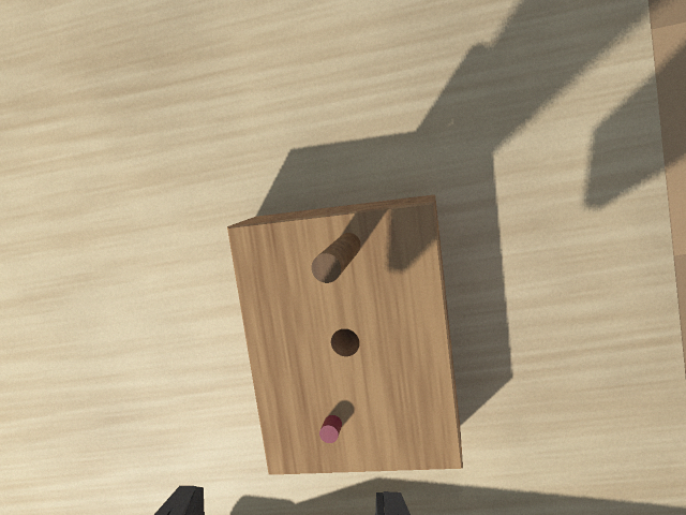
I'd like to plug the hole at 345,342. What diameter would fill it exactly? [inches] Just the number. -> 0.3
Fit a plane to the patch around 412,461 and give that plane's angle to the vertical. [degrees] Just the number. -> 90
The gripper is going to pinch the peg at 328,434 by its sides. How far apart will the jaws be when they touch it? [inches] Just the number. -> 0.2
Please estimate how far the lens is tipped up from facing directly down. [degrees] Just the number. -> 14
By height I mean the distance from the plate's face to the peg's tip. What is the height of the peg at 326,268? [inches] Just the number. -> 1.1
